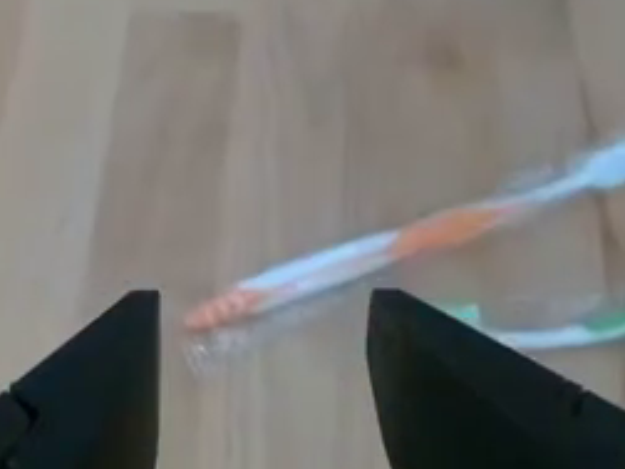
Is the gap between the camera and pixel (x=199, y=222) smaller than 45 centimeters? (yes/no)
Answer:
Yes.
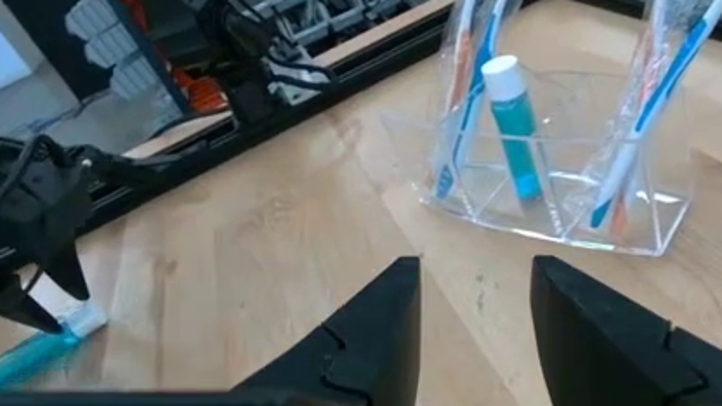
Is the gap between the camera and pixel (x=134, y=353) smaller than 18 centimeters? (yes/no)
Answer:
No.
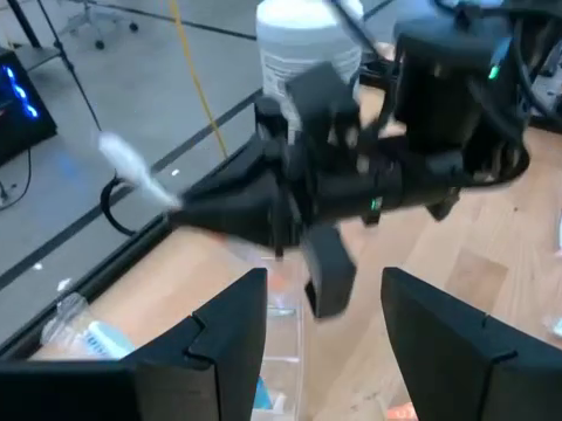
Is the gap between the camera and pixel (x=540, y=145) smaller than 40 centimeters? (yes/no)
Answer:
No.
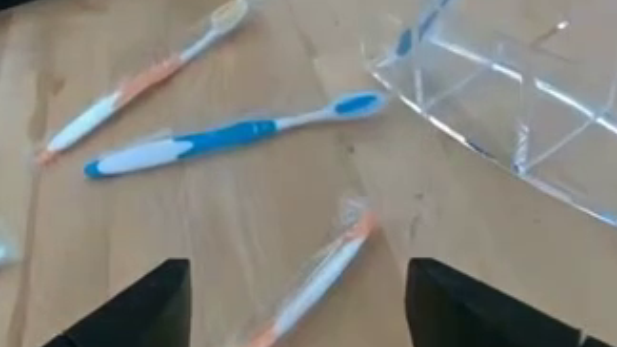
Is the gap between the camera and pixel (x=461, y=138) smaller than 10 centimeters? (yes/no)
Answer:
No.
